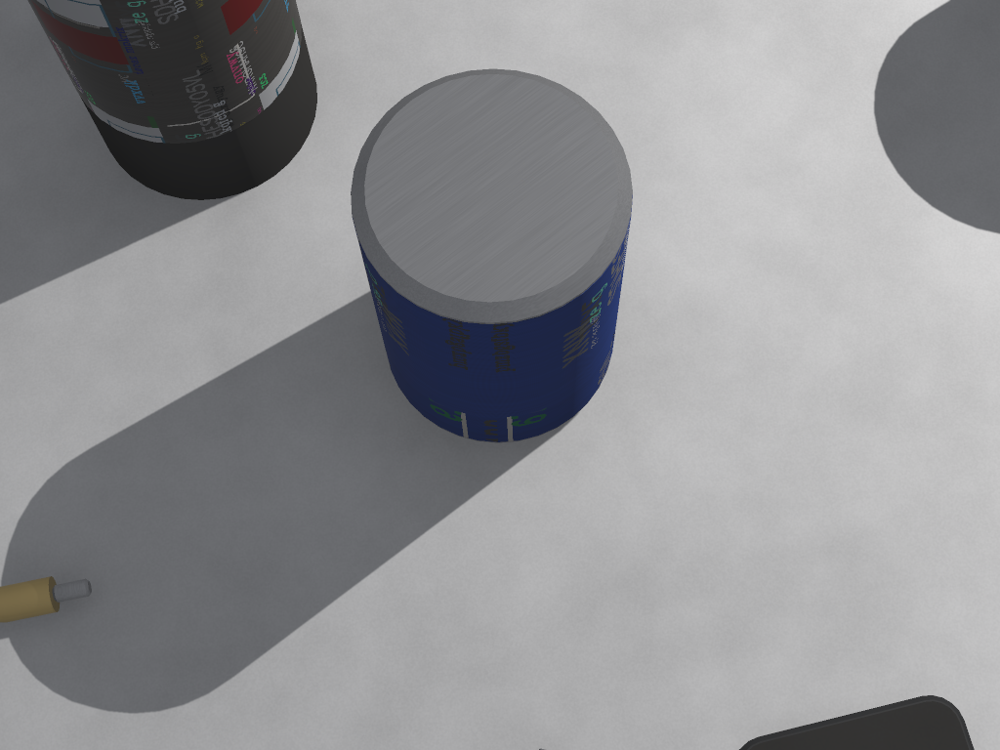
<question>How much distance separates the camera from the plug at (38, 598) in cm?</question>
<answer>46.5cm</answer>
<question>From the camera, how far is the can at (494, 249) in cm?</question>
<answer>39.3cm</answer>
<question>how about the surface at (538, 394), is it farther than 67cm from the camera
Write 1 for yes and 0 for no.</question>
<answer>0</answer>
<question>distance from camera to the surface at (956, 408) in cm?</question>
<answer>49.1cm</answer>
